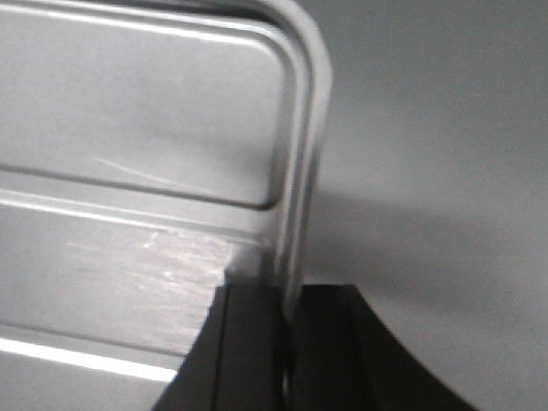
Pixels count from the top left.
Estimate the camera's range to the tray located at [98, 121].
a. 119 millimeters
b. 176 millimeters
a

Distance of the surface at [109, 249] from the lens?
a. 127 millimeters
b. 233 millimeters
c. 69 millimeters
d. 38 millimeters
a

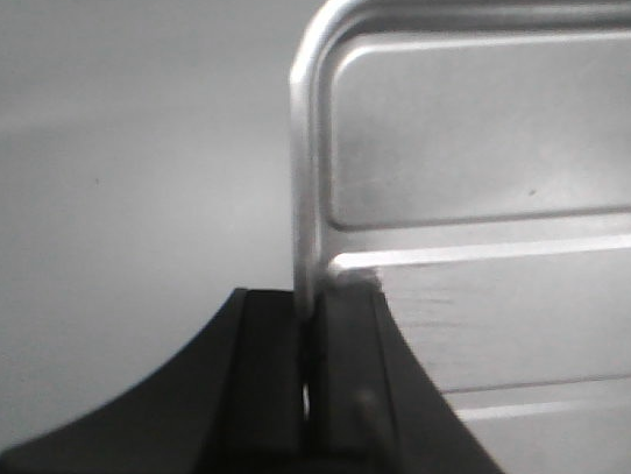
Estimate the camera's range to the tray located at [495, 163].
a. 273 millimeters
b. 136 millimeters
b

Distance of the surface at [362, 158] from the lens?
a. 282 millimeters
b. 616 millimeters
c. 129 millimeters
c

